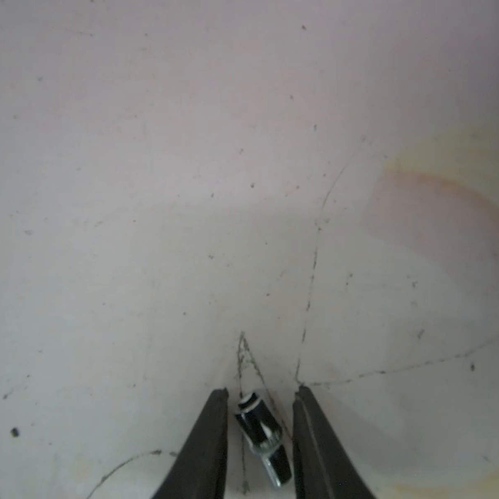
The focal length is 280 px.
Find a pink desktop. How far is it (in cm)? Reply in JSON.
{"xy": [121, 216], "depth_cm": 10.4}
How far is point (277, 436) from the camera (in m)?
0.096
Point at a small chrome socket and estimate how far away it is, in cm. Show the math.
Position in the image: (262, 431)
Opposite edges: (250, 448), (282, 430)
Apparent size = √((282 - 250)² + (448 - 430)²) = 37 px
Real size ≈ 1.2 cm
Depth = focal length · real size / apparent size = 280 · 1.2 / 37 = 9.1 cm
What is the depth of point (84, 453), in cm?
9.7
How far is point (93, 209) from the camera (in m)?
0.104
